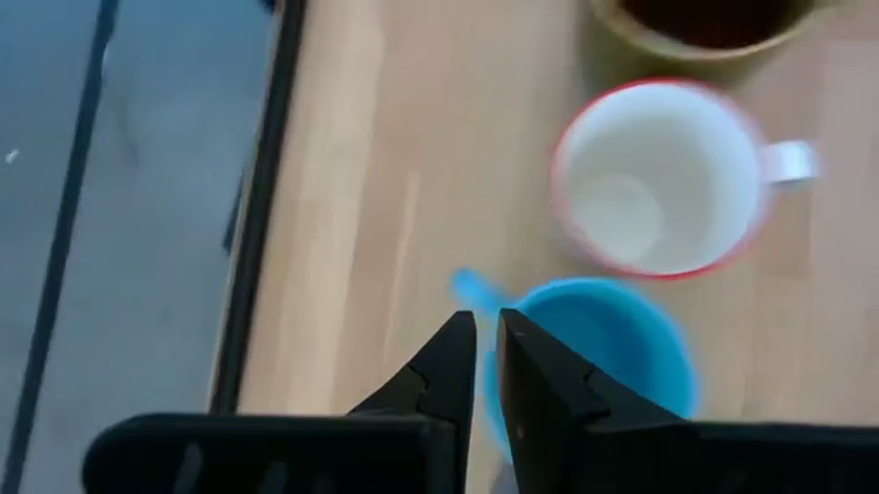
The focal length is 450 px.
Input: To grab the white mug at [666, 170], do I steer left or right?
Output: Right
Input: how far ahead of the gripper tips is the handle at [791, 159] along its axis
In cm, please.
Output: About 8.9 centimetres
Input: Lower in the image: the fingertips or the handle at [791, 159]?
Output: The fingertips
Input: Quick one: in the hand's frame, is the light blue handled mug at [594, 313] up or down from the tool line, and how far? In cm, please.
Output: 5.1 centimetres down
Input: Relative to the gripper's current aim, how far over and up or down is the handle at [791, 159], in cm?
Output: 13.4 centimetres right; 2.9 centimetres up
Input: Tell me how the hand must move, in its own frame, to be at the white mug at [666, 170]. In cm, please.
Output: 8.8 centimetres right; 2.2 centimetres up; 9.9 centimetres forward
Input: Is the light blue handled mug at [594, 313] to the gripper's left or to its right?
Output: Right
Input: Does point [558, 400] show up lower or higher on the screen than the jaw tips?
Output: Lower
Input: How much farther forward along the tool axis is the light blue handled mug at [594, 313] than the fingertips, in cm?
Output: About 10.5 centimetres
